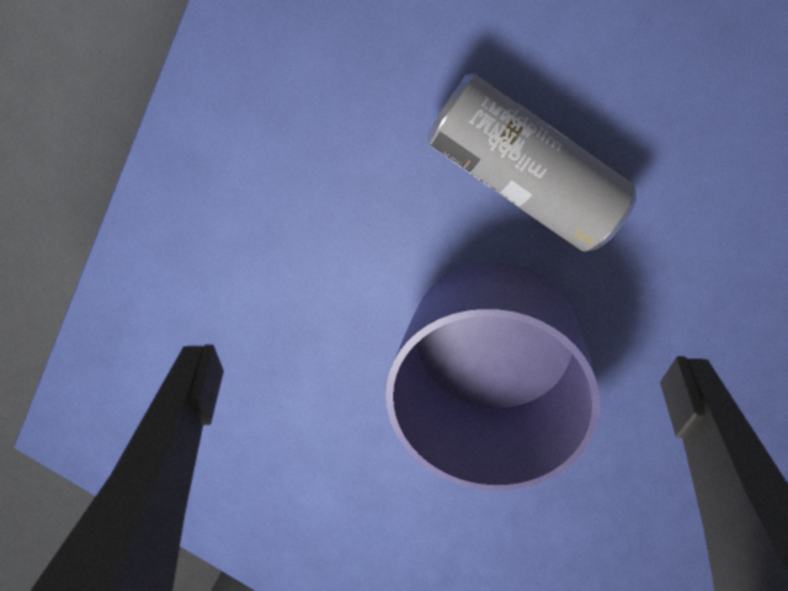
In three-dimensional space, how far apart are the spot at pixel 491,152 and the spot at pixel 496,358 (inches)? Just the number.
7.0
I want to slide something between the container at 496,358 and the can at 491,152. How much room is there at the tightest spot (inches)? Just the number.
1.4
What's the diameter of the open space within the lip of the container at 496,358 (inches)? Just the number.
5.0
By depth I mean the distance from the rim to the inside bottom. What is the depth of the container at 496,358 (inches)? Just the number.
3.6
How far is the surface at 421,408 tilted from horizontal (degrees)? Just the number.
88
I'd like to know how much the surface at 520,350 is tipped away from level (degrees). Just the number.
0
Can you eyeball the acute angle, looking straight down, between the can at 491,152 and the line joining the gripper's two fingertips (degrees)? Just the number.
31
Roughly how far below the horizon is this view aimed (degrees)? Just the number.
65
